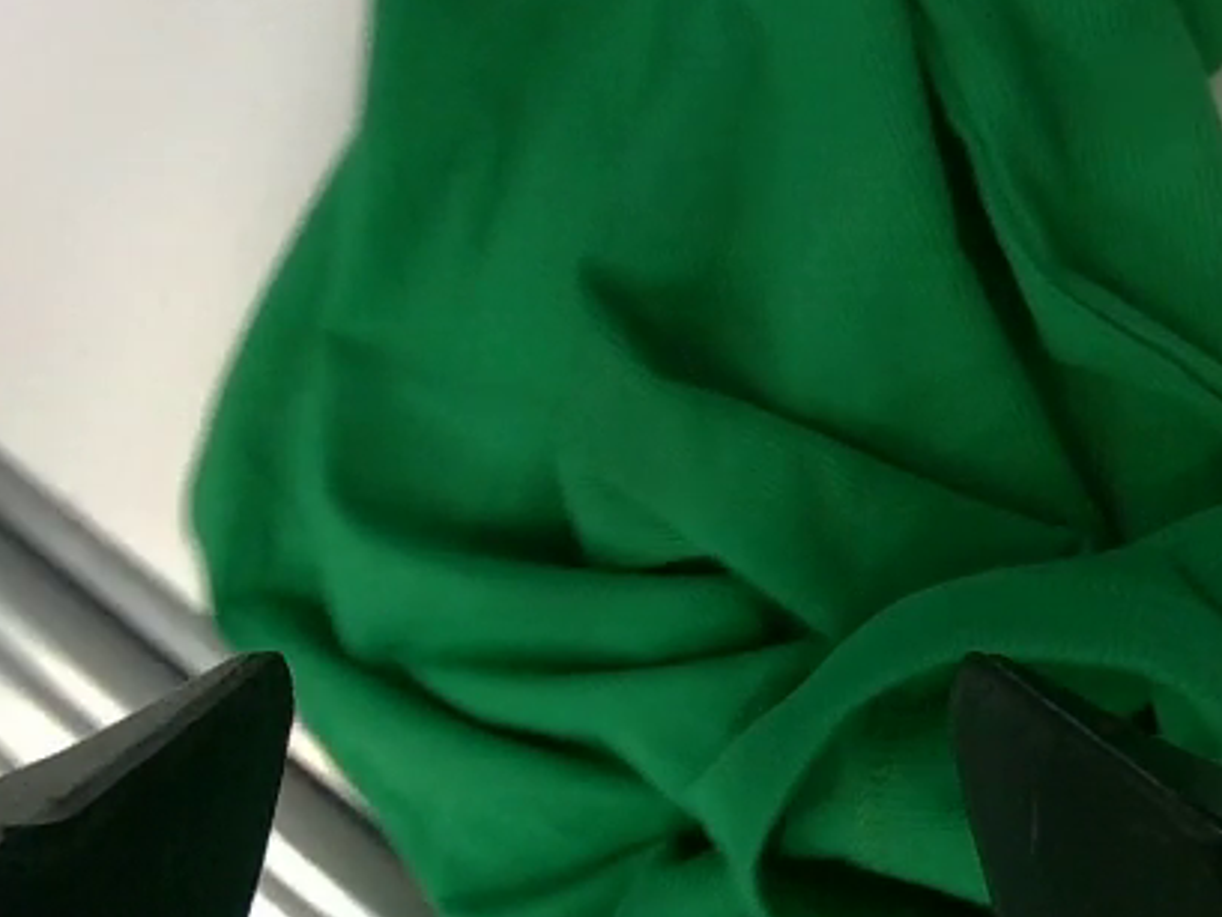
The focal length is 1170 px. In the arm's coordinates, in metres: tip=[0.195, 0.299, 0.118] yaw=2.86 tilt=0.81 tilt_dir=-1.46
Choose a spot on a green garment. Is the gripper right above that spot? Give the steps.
Green garment: at (760, 339)
Going straight down, the gripper lands at: (763, 589)
Gap right in the image ≈ -0.001 m
Gap up in the image ≈ 0.046 m
Image right, in the arm's axes = (cos(yaw), sin(yaw)) = (cos(2.86), sin(2.86)) = (-0.961, 0.278)
Image up, in the arm's axes = (-sin(yaw), cos(yaw)) = (-0.278, -0.961)
Move = gap right * image right + gap up * image up = -0.001 * (-0.961, 0.278) + 0.046 * (-0.278, -0.961) = (-0.012, -0.044) m
Goal = tip + move = (0.195, 0.299) + (-0.012, -0.044) = (0.183, 0.255) m
Distance to move = sqrt((-0.012)^2 + (-0.044)^2) = 0.046 m
Lined up (within 0.02 m)? 0.046 >= 0.02, so no
